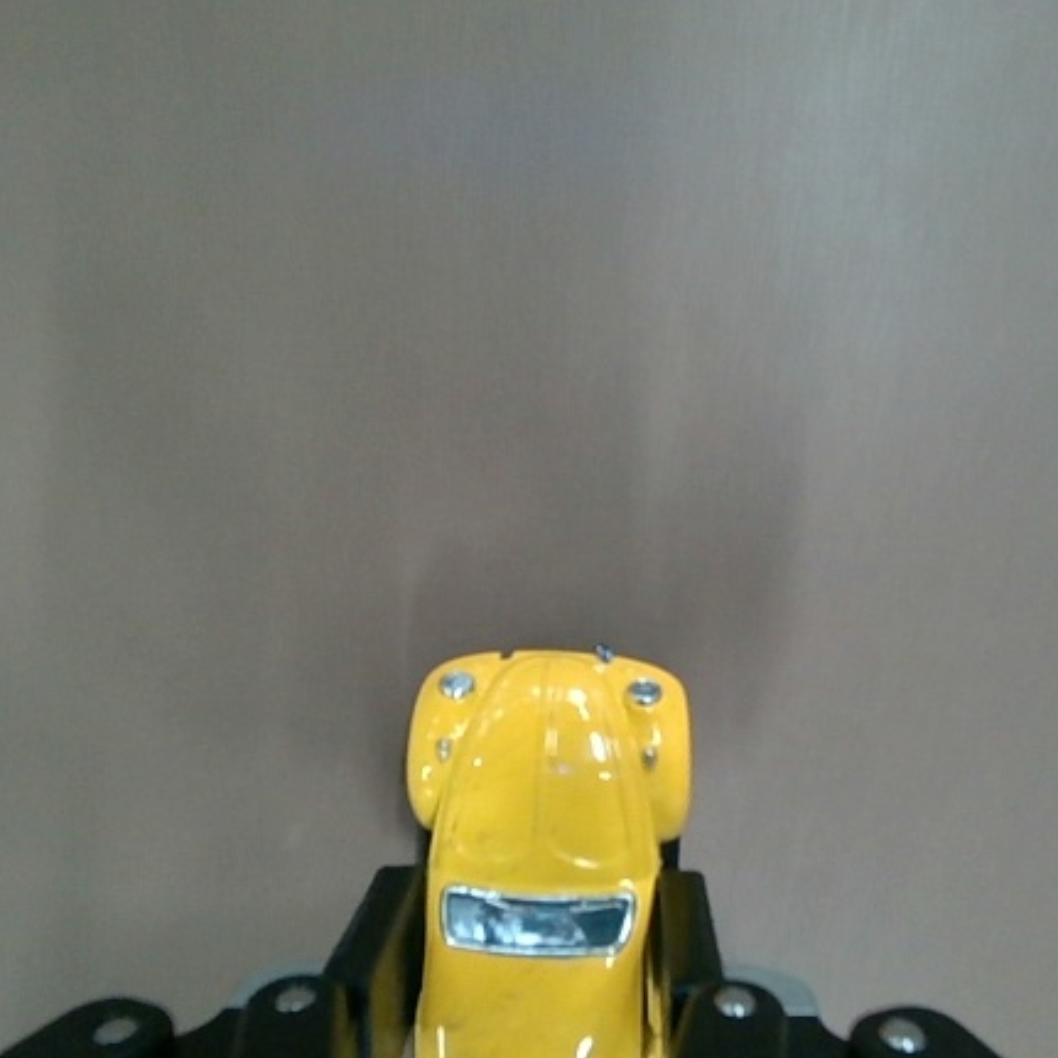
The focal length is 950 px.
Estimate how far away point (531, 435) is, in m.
0.171
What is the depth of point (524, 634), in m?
0.173
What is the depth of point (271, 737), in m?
0.174
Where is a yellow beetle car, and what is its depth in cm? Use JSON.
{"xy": [548, 757], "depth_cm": 14.5}
